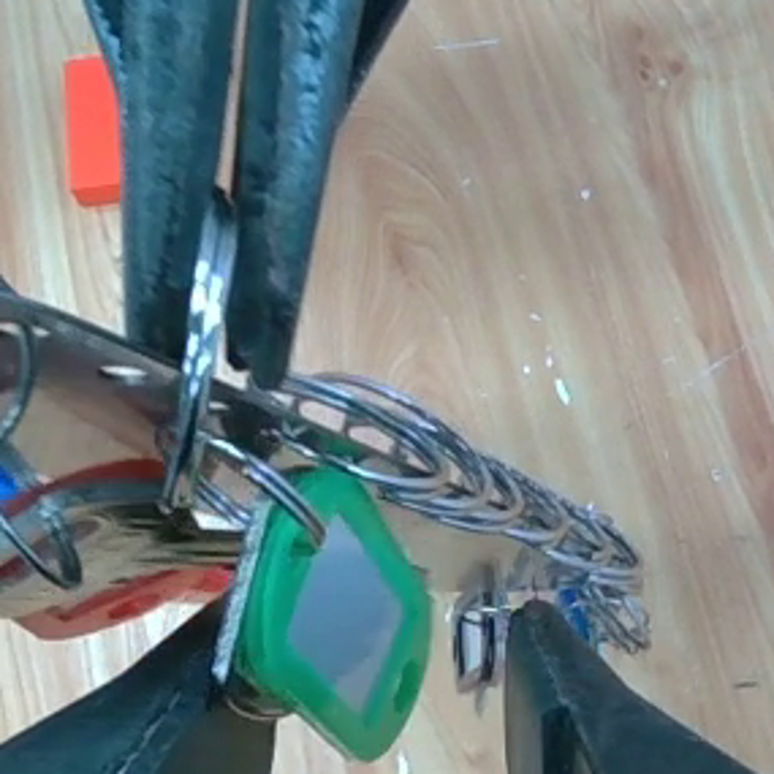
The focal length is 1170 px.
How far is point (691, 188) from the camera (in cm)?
38.8
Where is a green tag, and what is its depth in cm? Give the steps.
Location: (329, 653)
Endpoints: (276, 700), (394, 537)
Size in the image = sqrt((394 - 276)^2 + (700 - 537)^2) = 201 px
Physical size: about 2.0 cm
Distance = focal length * physical size / size in the image = 1170 * 2.0 / 201 = 11.6 cm
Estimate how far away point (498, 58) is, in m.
0.40
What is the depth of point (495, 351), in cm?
37.4
